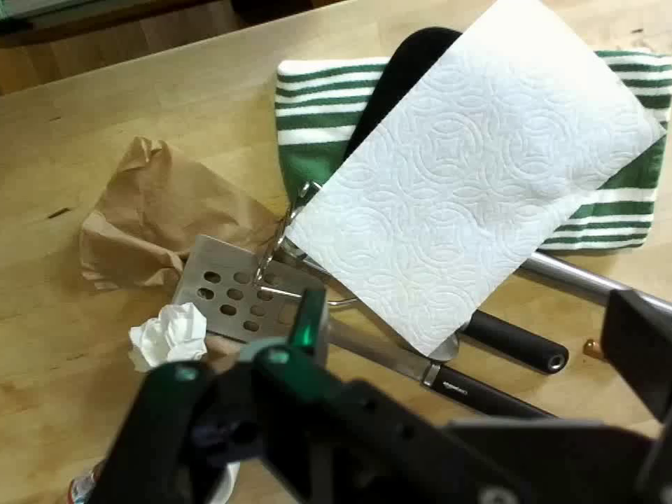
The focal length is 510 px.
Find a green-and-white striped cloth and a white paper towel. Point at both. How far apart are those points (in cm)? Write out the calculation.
Green-and-white striped cloth: at (324, 88), depth: about 42.3 cm
White paper towel: at (520, 123), depth: about 42.0 cm
Gap in the image plane: about 16.3 cm
Depth gap = 42.3 - 42.0 = 0.3 cm
Distance = sqrt(gap in the image plane^2 + depth gap^2) = sqrt(16.3^2 + 0.3^2) = 16.3 cm
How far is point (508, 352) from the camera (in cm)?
49.6
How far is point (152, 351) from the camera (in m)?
0.452
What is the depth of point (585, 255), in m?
0.485
